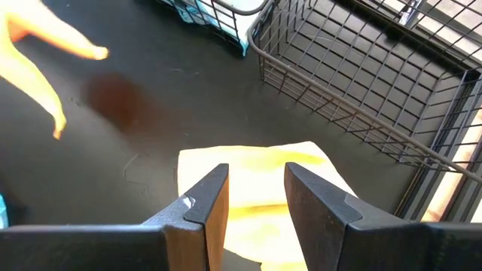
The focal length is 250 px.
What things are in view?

A pale yellow cloth, a dark wire basket, a hand, some light blue material and the gripper's jaws on a dark surface.

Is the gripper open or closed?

The gripper is open.

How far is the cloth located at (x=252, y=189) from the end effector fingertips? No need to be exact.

Roughly 21 cm.

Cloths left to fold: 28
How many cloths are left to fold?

28 cloths

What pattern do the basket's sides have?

A wire grid

